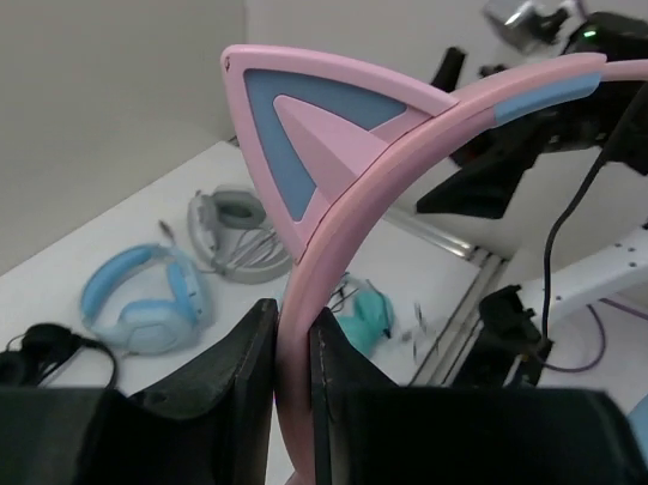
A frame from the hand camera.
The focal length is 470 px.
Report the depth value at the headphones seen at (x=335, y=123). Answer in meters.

0.110 meters.

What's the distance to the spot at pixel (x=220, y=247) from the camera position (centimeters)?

92.0 centimeters.

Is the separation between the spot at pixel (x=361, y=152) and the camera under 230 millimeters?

Yes.

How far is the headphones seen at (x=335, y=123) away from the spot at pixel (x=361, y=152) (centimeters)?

0.9 centimeters.

